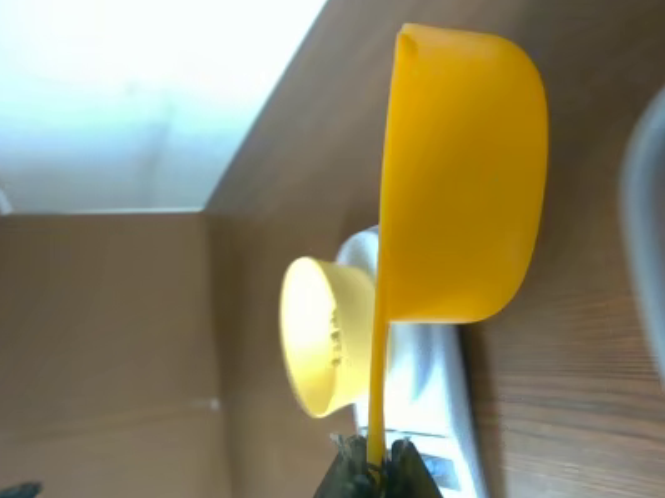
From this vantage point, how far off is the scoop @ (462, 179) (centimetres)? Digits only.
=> 9.2
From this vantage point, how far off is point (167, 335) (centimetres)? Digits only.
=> 114.3
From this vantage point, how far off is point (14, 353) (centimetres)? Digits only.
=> 105.3
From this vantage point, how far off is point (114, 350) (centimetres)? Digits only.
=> 110.7
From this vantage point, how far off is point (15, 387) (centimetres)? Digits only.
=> 104.1
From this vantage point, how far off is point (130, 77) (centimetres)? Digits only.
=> 68.2
